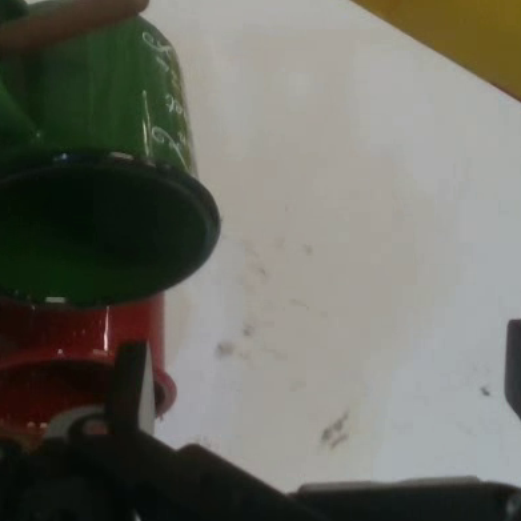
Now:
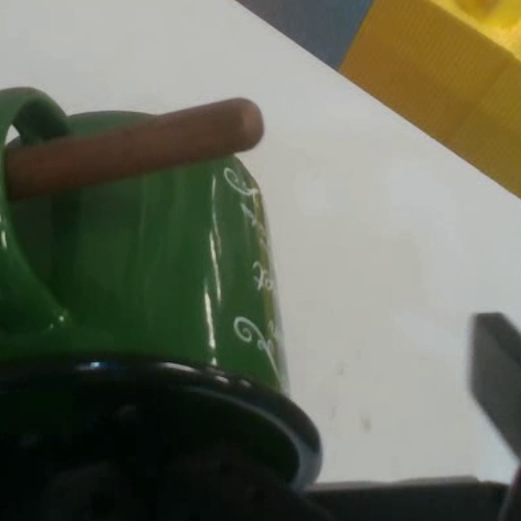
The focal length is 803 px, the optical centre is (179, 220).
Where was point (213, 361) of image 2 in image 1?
[143, 154]
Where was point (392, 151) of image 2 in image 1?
[323, 21]
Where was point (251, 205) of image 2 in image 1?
[164, 58]
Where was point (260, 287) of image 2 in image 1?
[171, 110]
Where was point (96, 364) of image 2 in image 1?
[65, 155]
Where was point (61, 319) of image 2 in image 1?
[38, 135]
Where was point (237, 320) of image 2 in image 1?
[154, 129]
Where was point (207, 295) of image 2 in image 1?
[131, 113]
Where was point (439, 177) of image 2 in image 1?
[365, 41]
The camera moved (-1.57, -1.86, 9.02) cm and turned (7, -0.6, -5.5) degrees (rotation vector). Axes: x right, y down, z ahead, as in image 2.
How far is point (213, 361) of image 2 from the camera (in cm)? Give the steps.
In image 1: (143, 154)
Lens distortion: small
With the camera's turn undone = (143, 154) rotated by (-7, 0.6, 5.5) degrees = (153, 249)
Shift in y = 249 - 361 = -112 px
Pixels from centre = 249 - 220 = 29 px
Depth = (focal length * move down - pixels from centre * move ahead) / shift = (803 * (-1.86) - 29 * 9.02) / (-112) = (-1493.58 - 261.58) / (-112) = -1755.16 / (-112) = 15.7 cm
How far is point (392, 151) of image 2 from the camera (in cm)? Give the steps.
In image 1: (323, 21)
Lens distortion: small
With the camera's turn undone = (323, 21) rotated by (-7, 0.6, 5.5) degrees = (342, 137)
Shift in x = 342 - 392 = -50 px
Pixels from centre = 342 - 179 = 163 px
Depth = (focal length * move right - pixels from centre * move ahead) / shift = (803 * (-1.57) - 163 * 9.02) / (-50) = (-1260.71 - 1470.26) / (-50) = -2730.97 / (-50) = 54.6 cm
